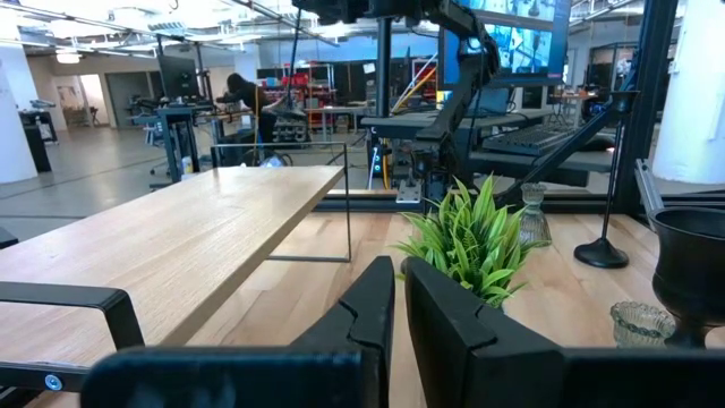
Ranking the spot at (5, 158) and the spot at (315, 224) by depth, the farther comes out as the spot at (5, 158).
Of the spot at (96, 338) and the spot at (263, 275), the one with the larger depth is the spot at (263, 275).
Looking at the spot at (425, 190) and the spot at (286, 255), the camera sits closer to the spot at (286, 255).
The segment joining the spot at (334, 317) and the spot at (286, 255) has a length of 53.0 centimetres.
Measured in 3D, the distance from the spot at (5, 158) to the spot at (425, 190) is 460.0 centimetres.
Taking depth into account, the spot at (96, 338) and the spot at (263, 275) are 37.3 centimetres apart.
